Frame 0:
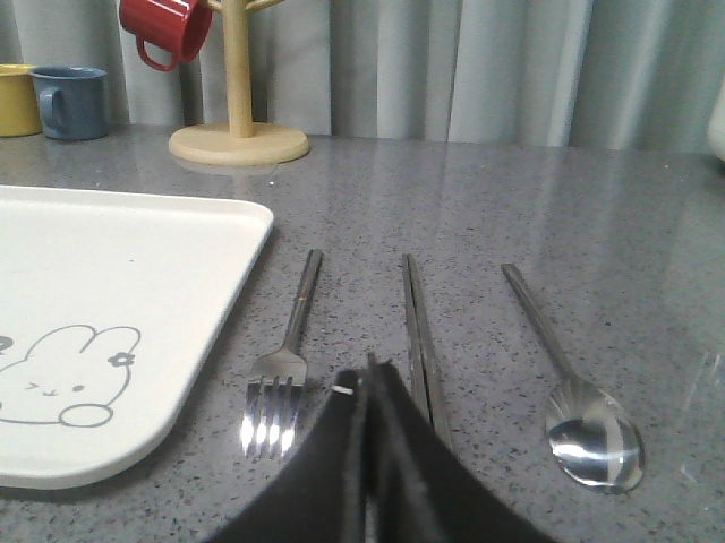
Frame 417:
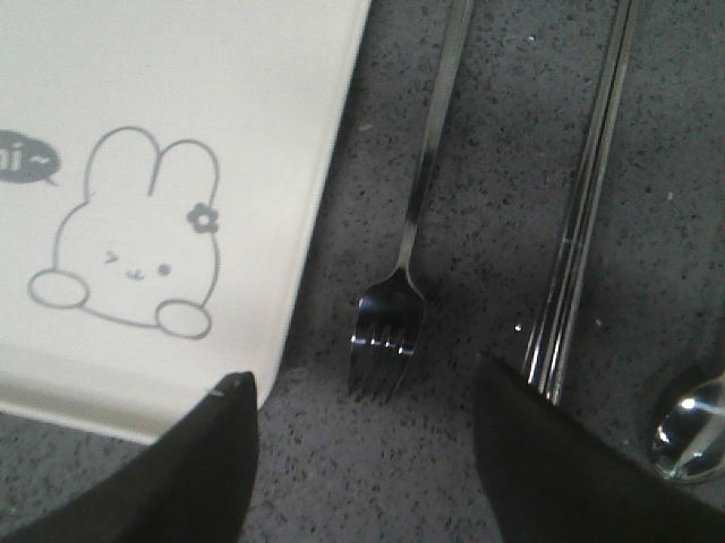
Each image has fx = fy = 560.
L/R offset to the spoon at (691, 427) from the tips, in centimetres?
12.6 centimeters to the right
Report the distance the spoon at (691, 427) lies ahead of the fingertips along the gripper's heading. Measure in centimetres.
8.6 centimeters
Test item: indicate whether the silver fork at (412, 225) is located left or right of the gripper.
Right
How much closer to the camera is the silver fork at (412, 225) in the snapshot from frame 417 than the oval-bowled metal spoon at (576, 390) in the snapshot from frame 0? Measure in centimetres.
3.7 centimeters
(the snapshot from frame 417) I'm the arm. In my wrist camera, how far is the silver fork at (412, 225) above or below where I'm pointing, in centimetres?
0.7 centimeters up
